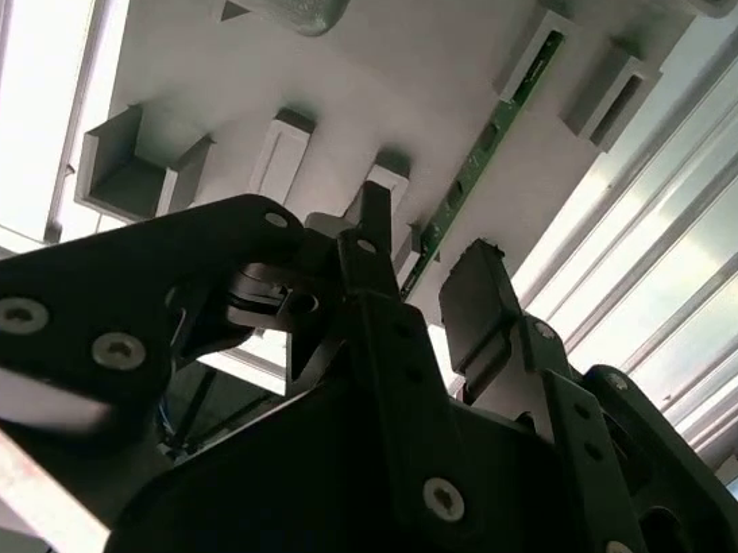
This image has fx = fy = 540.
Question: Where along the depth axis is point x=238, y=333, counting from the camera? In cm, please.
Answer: 10.8

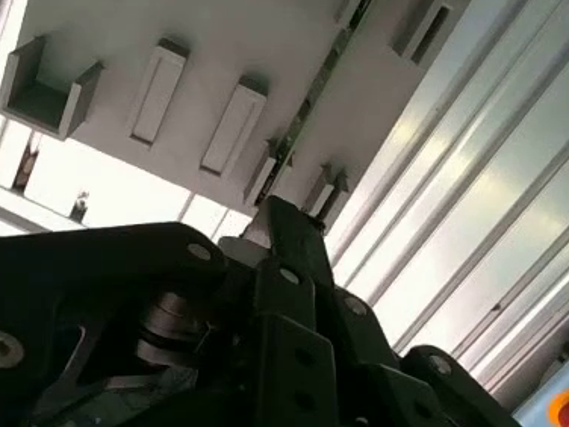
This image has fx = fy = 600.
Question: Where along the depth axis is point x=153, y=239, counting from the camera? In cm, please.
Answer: 10.8

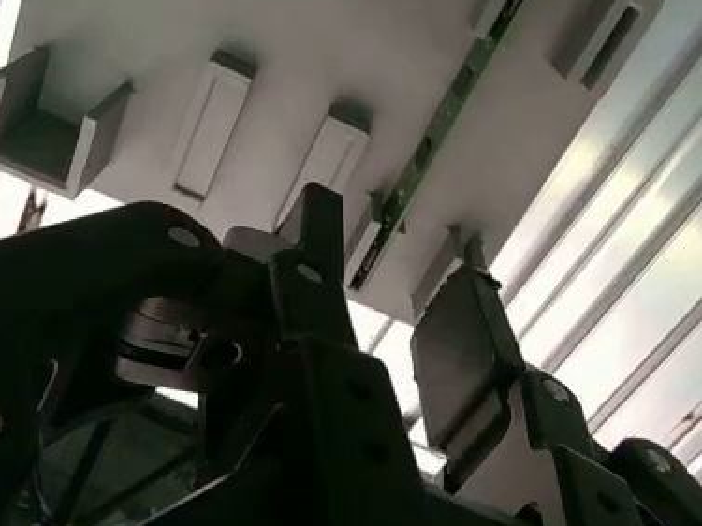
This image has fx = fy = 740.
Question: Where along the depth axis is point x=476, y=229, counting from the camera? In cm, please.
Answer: 30.7

